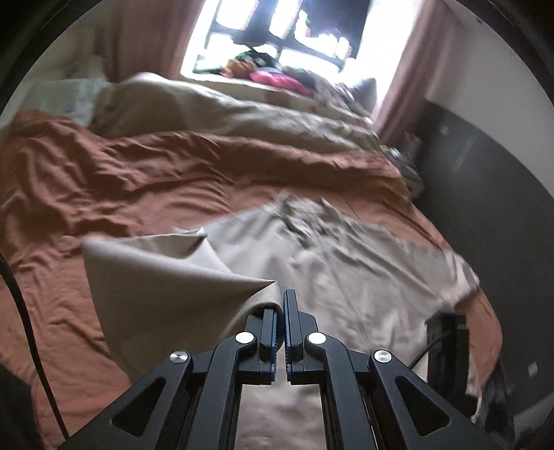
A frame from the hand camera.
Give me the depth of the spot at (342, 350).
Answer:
6.6 centimetres
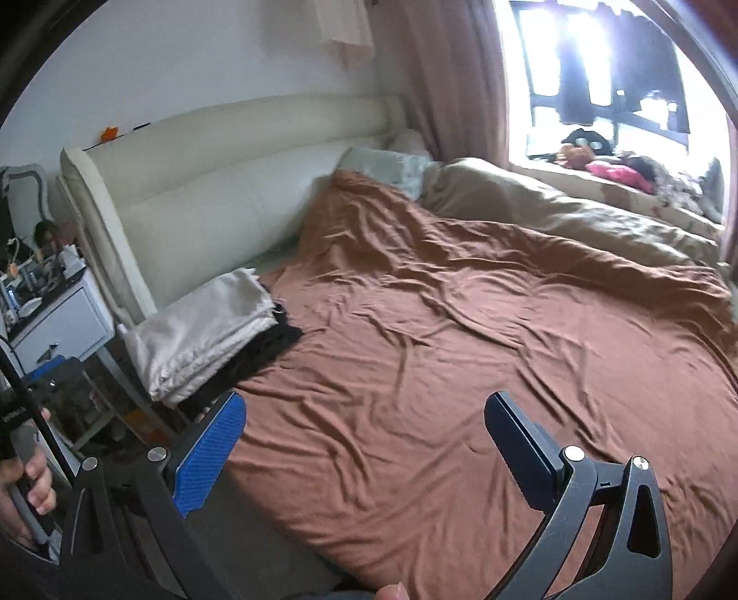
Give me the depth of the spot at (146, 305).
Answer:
78.6 centimetres
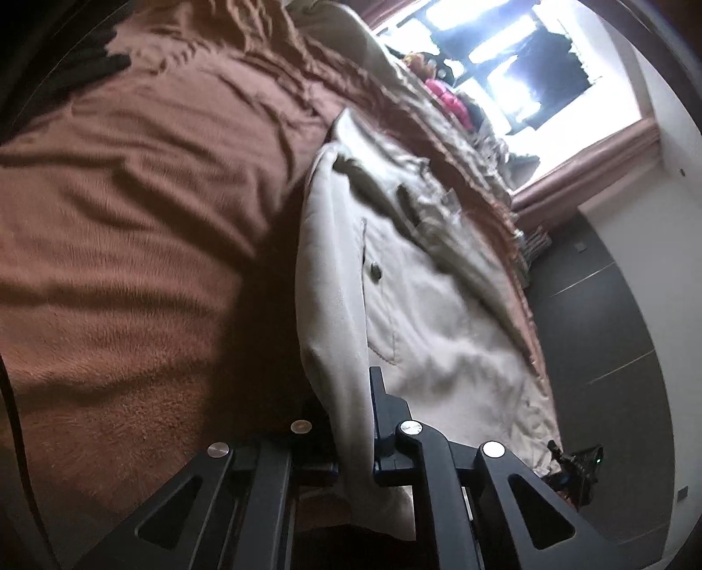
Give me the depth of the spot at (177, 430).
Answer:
9.4 centimetres
